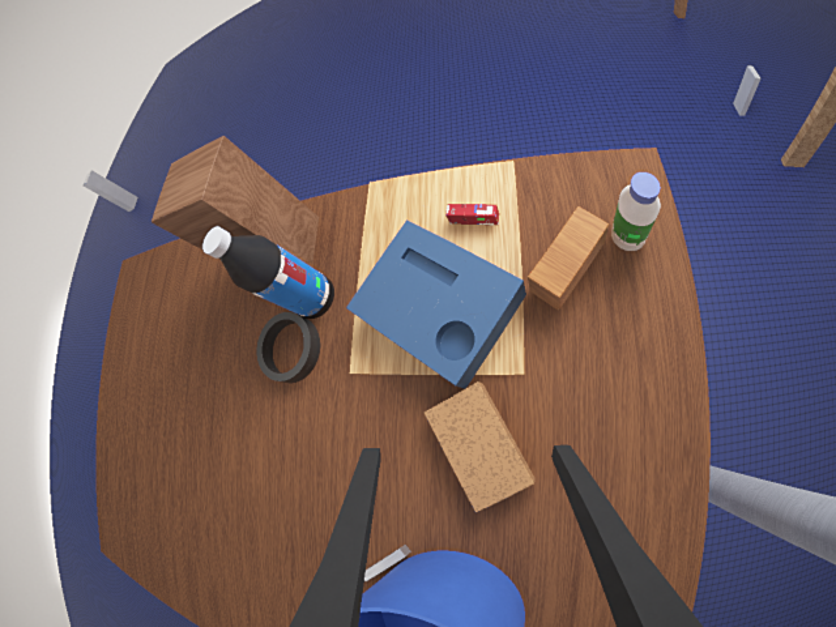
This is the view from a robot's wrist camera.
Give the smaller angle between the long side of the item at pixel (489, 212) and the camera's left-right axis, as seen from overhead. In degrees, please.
11

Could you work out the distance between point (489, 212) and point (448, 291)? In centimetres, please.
11.8

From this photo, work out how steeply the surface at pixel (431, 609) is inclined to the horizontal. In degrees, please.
90

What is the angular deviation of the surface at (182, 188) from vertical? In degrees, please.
90

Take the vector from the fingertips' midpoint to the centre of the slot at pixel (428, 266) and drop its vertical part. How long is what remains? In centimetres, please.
20.1

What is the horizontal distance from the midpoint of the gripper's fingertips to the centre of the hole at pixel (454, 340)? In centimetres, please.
11.2

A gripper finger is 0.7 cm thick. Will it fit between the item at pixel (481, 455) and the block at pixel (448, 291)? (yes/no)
No.

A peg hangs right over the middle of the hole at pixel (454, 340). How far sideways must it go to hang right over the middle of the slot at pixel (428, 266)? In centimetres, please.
9.1

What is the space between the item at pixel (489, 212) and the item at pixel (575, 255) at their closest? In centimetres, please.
8.2

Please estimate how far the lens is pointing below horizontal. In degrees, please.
65

